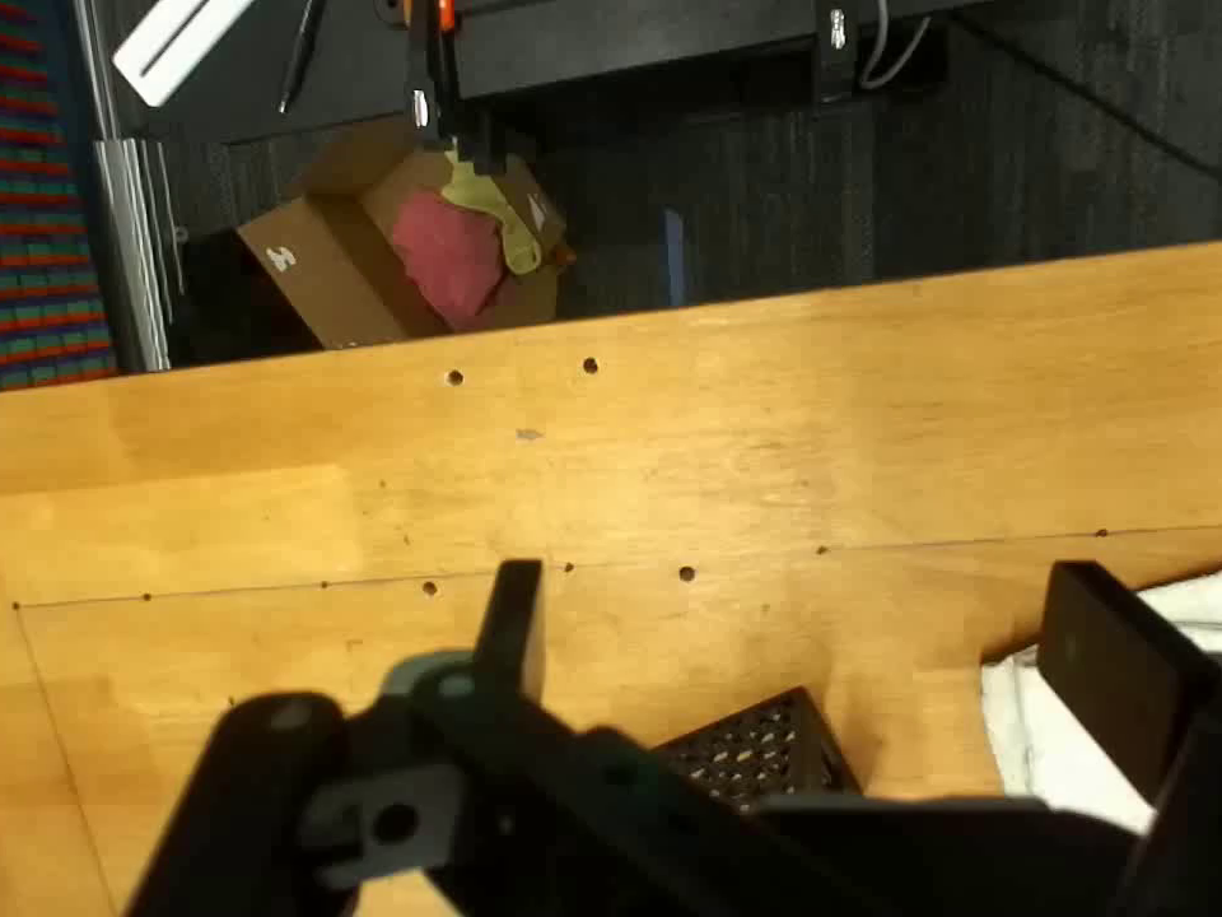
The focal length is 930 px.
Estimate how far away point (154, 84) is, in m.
0.77
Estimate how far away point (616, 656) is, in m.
0.56
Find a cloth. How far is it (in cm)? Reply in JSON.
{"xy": [444, 237], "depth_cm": 140.9}
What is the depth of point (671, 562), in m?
0.54
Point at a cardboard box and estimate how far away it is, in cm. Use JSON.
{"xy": [320, 243], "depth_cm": 125.3}
